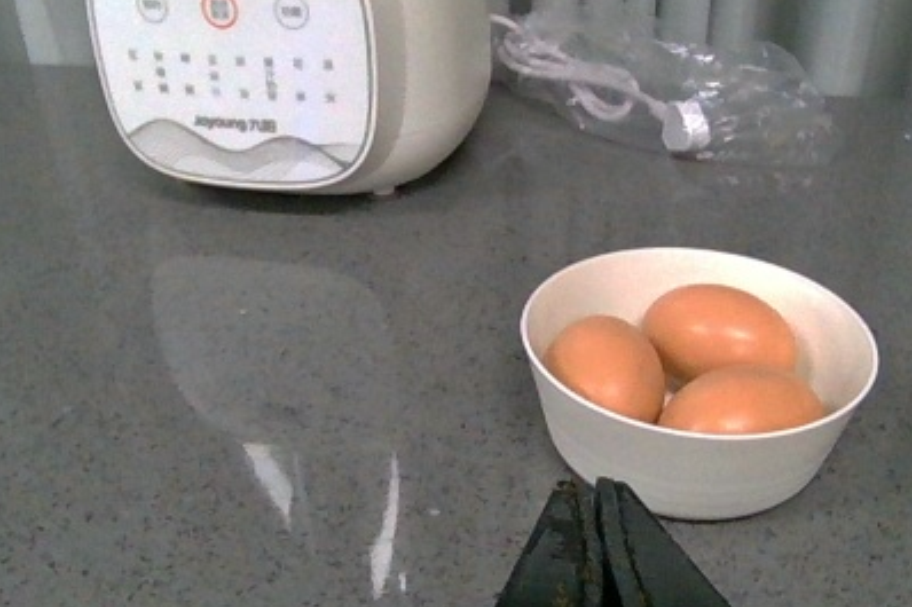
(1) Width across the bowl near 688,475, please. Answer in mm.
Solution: It measures about 106mm.
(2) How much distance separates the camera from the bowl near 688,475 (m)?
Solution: 0.274m or so.
